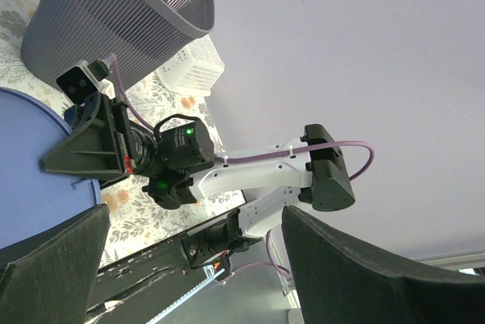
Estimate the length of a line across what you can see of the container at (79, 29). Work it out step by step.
True span: about 29.8 cm
Opposite edges: (22, 44), (185, 44)
Span in pixels = 185 - 22 = 163 px
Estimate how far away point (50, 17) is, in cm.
47.6
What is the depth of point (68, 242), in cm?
10.4
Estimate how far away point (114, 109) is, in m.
0.352
